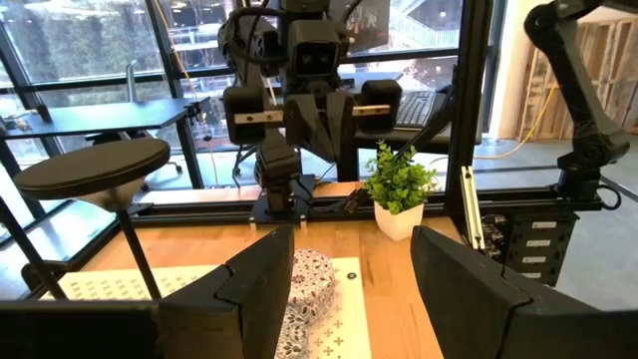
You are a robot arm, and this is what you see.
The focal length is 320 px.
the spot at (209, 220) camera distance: 28.0 in.
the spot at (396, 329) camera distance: 17.3 in.
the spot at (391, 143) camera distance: 37.0 in.
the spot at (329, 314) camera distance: 11.0 in.
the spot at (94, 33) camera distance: 121.7 in.
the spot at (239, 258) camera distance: 3.1 in.
